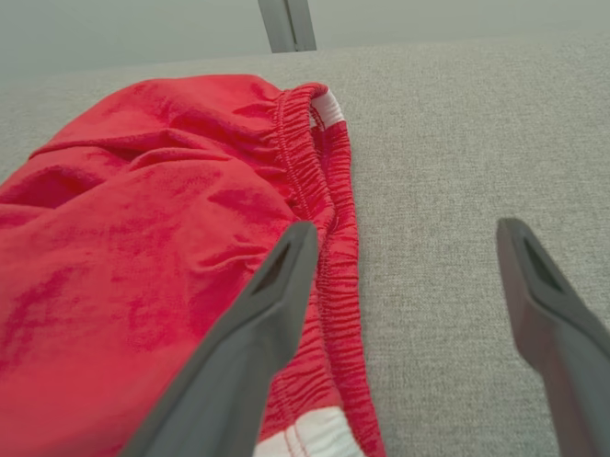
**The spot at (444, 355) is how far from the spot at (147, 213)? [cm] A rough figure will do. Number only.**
13

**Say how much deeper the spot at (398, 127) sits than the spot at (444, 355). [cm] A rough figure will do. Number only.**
11

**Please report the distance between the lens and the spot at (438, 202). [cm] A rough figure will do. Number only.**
22

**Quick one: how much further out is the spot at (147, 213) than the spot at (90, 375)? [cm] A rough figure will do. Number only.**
3

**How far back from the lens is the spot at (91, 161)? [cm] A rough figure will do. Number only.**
24

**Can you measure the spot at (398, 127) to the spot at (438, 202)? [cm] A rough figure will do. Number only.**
8

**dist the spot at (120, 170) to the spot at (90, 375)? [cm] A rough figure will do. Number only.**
11

